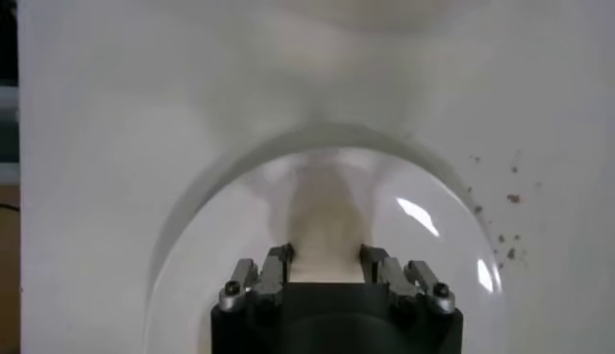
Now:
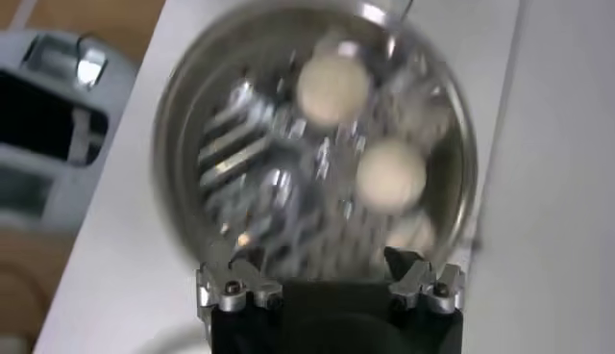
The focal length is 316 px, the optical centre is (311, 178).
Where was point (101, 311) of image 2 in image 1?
[101, 155]
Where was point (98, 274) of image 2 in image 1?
[76, 99]
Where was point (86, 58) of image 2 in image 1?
out of view
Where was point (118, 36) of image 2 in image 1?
out of view
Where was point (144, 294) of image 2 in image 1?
[160, 117]
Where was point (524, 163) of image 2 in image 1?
out of view
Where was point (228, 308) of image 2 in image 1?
on the gripper
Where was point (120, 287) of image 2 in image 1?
[118, 112]
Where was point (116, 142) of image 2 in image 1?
out of view
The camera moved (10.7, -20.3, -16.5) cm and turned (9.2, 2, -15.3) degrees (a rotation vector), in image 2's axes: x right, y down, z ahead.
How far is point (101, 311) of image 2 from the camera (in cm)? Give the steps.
Same point in image 1: (101, 155)
Lens distortion: small
With the camera's turn undone = (101, 155) rotated by (-9.2, -2, 15.3) degrees = (95, 149)
Parallax in y = 149 - 311 = -162 px
Pixels from centre = 149 - 178 = -29 px
Depth = (focal length * move down - pixels from centre * move ahead) / parallax = (316 * (-20.3) - (-29) * (-16.5)) / (-162) = (-6414.8 - 478.5) / (-162) = -6893.3 / (-162) = 42.6 cm
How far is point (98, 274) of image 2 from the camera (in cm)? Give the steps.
Same point in image 1: (76, 99)
Lens distortion: small
With the camera's turn undone = (76, 99) rotated by (-9.2, -2, 15.3) degrees = (91, 90)
Parallax in y = 90 - 274 = -184 px
Pixels from centre = 90 - 178 = -88 px
Depth = (focal length * move down - pixels from centre * move ahead) / parallax = (316 * (-20.3) - (-88) * (-16.5)) / (-184) = (-6414.8 - 1452) / (-184) = -7866.8 / (-184) = 42.8 cm
